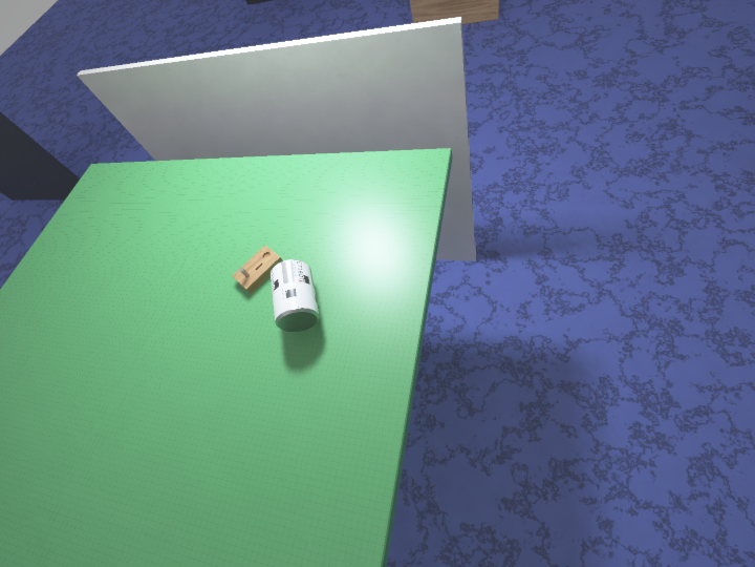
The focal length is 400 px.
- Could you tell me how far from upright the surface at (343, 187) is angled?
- 90°
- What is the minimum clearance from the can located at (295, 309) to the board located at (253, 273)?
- 1.7 inches
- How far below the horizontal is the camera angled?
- 56°
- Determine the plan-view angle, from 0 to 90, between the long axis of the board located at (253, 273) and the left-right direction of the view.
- 46°
